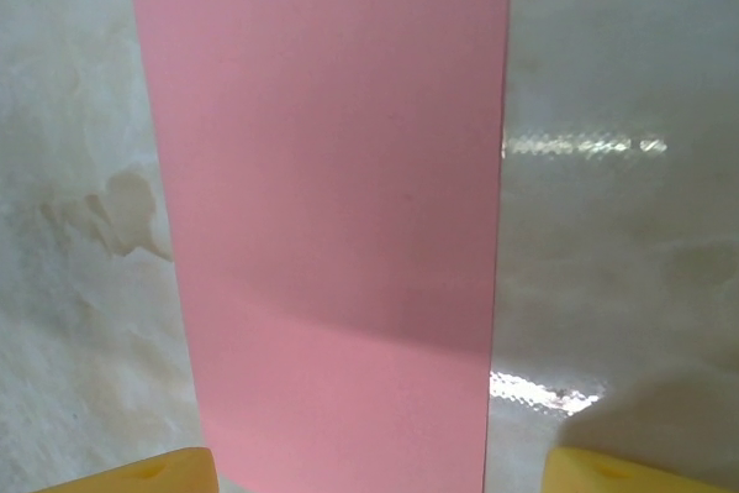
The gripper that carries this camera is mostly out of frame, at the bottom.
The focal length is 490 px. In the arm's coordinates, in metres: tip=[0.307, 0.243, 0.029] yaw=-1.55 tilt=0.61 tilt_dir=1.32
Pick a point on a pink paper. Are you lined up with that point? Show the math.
Pink paper: at (326, 115)
Going straight down, the gripper lands at: (426, 425)
Error right in the picture ≈ -0.024 m
Error up in the picture ≈ 0.066 m
Picture right, in the arm's axes = (cos(yaw), sin(yaw)) = (cos(-1.55), sin(-1.55)) = (0.021, -1.000)
Picture up, in the arm's axes = (-sin(yaw), cos(yaw)) = (1.000, 0.021)
Move = error right · picture right + error up · picture up = -0.024 · (0.021, -1.000) + 0.066 · (1.000, 0.021) = (0.065, 0.025) m
Goal = tip + move = (0.307, 0.243) + (0.065, 0.025) = (0.372, 0.268) m
Distance to move = √(0.065² + 0.025²) = 0.070 m
Lined up (within 0.02 m)? 0.070 ≥ 0.02, so no
